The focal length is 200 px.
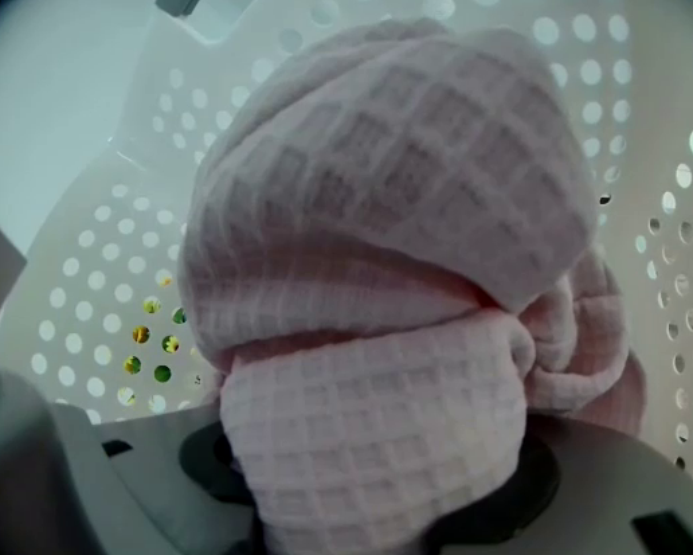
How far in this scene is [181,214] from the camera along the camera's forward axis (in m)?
0.370

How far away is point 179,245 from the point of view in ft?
1.204

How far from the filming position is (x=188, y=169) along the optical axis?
37.1 centimetres

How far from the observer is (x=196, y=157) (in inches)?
15.01
